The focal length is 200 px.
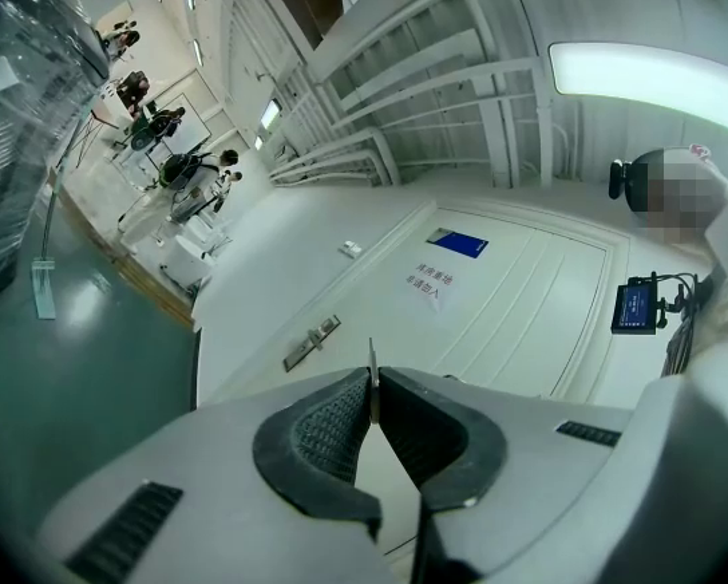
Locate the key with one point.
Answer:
(372,356)

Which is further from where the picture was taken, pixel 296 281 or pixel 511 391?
pixel 296 281

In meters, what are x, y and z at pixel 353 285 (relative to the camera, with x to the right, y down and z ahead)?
(-0.052, -0.030, 1.032)

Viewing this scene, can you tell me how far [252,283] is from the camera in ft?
5.498

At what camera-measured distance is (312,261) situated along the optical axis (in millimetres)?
1394

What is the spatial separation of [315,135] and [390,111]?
5.122ft

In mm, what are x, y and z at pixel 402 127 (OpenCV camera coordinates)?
(283, -1228, 1222)

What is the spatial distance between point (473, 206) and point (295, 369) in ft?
3.988

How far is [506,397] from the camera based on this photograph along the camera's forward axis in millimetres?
66

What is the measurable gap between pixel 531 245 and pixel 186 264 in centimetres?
343.1

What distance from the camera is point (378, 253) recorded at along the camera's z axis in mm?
1080

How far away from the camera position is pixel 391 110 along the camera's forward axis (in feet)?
4.340

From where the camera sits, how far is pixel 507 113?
2.035 ft

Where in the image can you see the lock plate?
(313, 343)

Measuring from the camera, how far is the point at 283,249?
1.824 metres

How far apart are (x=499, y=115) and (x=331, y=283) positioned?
125.0cm

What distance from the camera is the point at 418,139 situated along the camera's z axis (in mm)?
1407

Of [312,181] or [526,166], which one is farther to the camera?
[312,181]

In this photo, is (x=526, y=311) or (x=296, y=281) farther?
(x=296, y=281)
